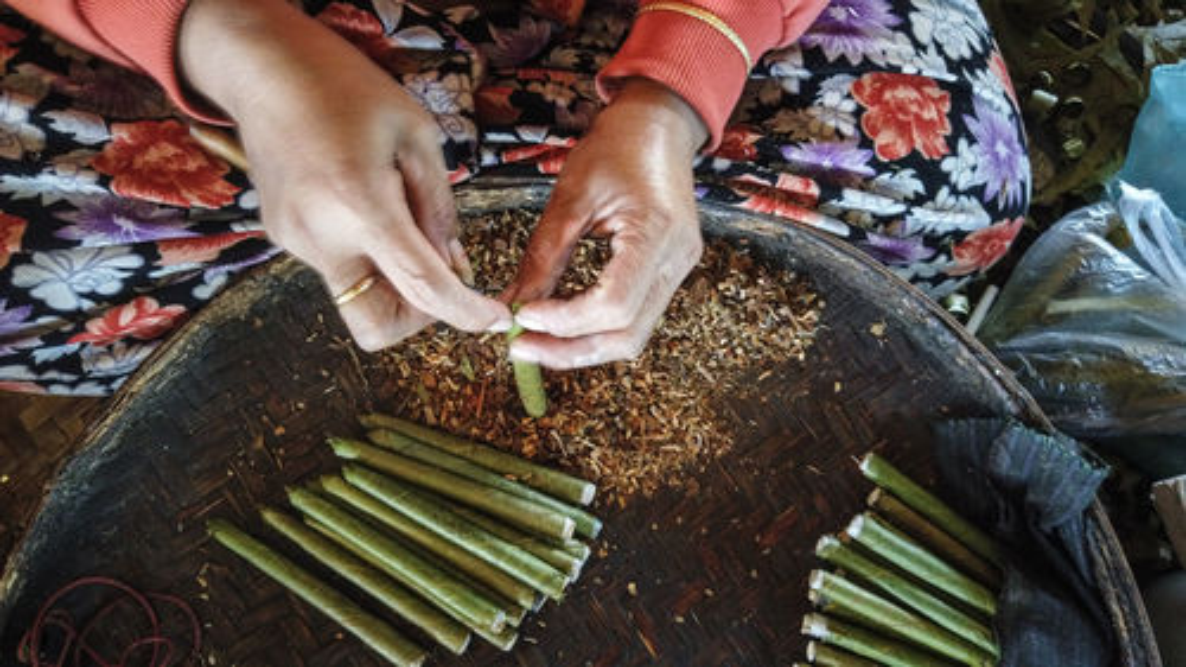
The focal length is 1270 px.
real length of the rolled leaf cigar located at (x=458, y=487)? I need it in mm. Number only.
124
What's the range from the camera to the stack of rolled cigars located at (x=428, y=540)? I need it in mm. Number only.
611
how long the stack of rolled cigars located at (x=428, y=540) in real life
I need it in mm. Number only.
182
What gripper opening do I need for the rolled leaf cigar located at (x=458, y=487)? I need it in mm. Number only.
11
